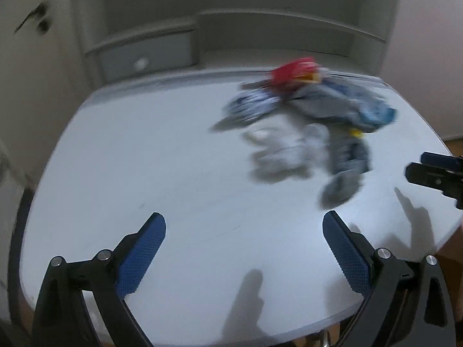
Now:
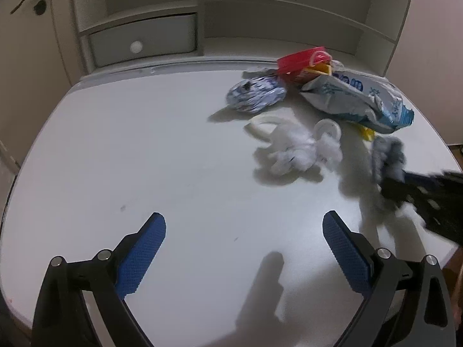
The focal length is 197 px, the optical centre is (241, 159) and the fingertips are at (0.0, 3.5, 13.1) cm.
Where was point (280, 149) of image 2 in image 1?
[271, 152]
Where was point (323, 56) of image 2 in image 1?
[311, 66]
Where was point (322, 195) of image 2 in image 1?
[311, 190]
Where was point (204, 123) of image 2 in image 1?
[205, 133]
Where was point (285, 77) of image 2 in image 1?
[278, 87]
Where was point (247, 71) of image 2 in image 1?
[244, 82]
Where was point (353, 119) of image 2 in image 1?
[339, 121]
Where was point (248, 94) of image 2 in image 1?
[244, 106]
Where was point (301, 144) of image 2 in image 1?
[289, 147]
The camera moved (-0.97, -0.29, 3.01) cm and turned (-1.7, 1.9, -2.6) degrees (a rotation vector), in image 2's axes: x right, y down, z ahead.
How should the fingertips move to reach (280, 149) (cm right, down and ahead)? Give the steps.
Same point in image 1: (271, 152)
Lens distortion: small
With the camera's turn undone = (271, 152) rotated by (1.7, -1.9, 2.6) degrees = (265, 147)
Parallax in x = 265 - 280 = -15 px
Pixels from centre = 265 - 241 = 24 px
Depth = (focal length * move right - pixels from centre * move ahead) / parallax = (197 * (-0.97) - 24 * 3.01) / (-15) = (-191.09 - 72.24) / (-15) = -263.33 / (-15) = 17.6 cm
Right of the camera = (x - centre x) * depth / focal length = (280 - 241) * 17.6 / 197 = 3.5 cm
Down from the camera = (y - centre y) * depth / focal length = (149 - 159) * 17.6 / 197 = -0.9 cm
Offset = (right, down, depth) - fingertips = (3.5, -0.9, 17.6) - (0.0, 3.5, 13.1) = (3.5, -4.4, 4.5) cm
If I closed now, would that point be between the fingertips? no
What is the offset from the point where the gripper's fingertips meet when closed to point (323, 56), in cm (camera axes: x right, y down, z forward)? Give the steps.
Same point in image 1: (311, 66)
Lens distortion: too large to triangulate
Estimated depth ≈ 20.5 cm
Right of the camera ≈ 10.1 cm
Down from the camera ≈ -12.8 cm
Offset = (right, down, depth) - fingertips = (10.1, -12.8, 20.5) - (0.0, 3.5, 13.1) = (10.1, -16.3, 7.4) cm
If I closed now, would that point be between the fingertips? no
